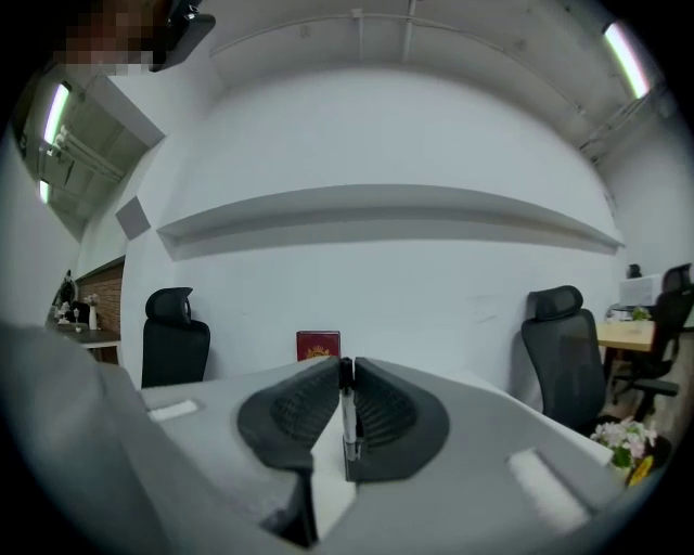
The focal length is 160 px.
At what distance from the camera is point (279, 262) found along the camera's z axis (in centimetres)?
66.0

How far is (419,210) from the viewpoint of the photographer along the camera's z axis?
2.228 feet

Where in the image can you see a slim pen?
[348,417]

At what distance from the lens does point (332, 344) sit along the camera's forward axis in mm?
532

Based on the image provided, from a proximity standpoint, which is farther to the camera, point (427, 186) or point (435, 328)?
point (435, 328)

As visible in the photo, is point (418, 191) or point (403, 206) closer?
point (418, 191)

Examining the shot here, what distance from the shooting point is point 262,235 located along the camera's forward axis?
2.241 feet

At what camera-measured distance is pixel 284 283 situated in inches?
25.42

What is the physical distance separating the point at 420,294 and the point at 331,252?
0.398 m

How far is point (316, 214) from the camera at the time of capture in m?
0.690

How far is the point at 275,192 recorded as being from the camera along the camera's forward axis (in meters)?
0.536

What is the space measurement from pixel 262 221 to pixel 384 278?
604 mm

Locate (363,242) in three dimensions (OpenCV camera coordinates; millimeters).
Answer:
(64, -137, 663)

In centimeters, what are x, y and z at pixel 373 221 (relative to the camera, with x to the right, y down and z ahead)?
(10.8, -23.0, 67.6)

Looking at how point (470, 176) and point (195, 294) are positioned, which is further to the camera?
point (195, 294)

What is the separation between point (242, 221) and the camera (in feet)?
2.291

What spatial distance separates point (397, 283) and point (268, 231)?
605mm

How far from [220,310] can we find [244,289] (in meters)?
0.166
